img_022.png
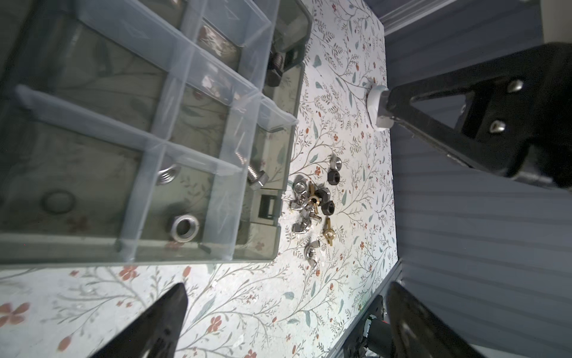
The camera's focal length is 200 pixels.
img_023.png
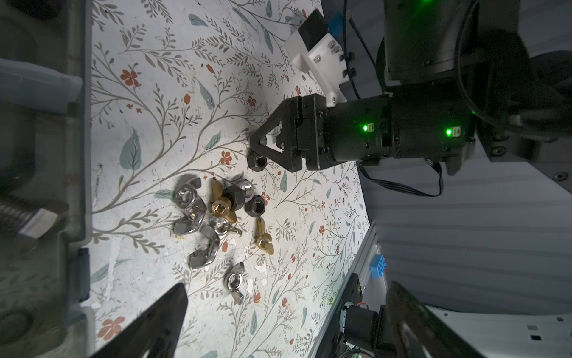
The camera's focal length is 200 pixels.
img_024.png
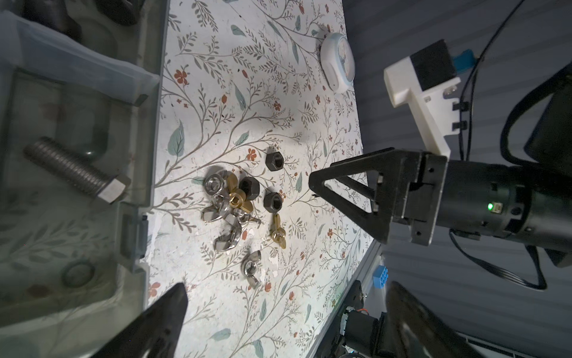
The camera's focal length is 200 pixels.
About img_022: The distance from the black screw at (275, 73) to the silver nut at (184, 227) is 20 cm.
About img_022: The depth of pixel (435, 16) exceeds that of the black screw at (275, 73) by 32 cm.
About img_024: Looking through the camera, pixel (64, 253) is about 13 cm away.
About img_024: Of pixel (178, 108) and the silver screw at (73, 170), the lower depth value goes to the silver screw at (73, 170).
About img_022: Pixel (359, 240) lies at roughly 47 cm from the camera.
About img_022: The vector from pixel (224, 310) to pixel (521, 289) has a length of 73 cm.
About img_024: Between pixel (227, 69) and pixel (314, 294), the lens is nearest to pixel (227, 69).
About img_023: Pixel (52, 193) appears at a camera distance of 13 cm.
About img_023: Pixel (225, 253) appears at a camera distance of 22 cm.
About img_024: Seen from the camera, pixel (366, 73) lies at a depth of 56 cm.
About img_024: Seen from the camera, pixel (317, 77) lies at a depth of 40 cm.
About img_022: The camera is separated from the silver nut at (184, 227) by 19 cm.
